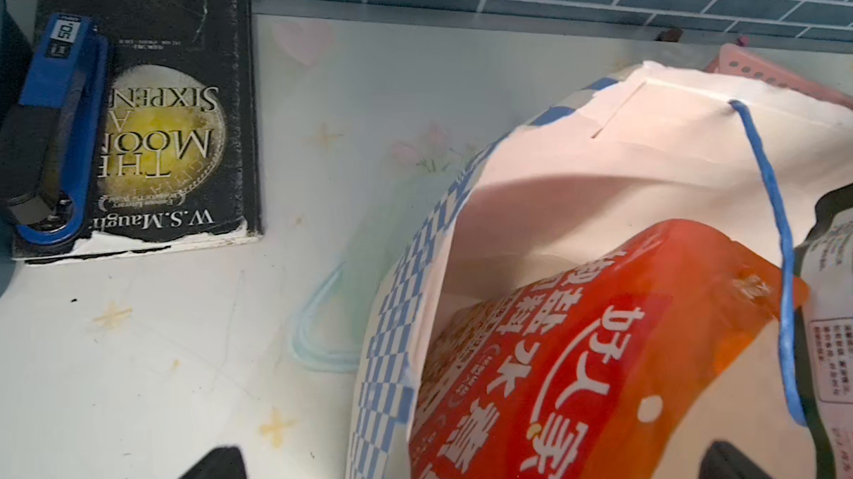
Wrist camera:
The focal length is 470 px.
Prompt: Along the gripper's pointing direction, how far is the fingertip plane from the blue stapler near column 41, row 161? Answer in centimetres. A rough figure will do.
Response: The forward distance from the fingertips along the tool axis to the blue stapler near column 41, row 161 is 20 centimeters.

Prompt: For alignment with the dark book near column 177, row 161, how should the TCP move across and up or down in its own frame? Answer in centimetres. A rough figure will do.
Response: The sideways and vertical offset from the gripper's axis to the dark book near column 177, row 161 is 22 centimeters to the left and 6 centimeters down.

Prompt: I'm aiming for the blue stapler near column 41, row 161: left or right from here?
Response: With the gripper as reference, the blue stapler near column 41, row 161 sits to the left.

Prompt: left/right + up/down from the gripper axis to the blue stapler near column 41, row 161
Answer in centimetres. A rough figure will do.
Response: The sideways and vertical offset from the gripper's axis to the blue stapler near column 41, row 161 is 26 centimeters to the left and 3 centimeters down.

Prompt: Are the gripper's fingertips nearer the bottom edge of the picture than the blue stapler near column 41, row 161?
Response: Yes.

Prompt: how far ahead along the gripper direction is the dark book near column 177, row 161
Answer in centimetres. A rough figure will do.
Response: The forward distance from the fingertips along the tool axis to the dark book near column 177, row 161 is 26 centimeters.

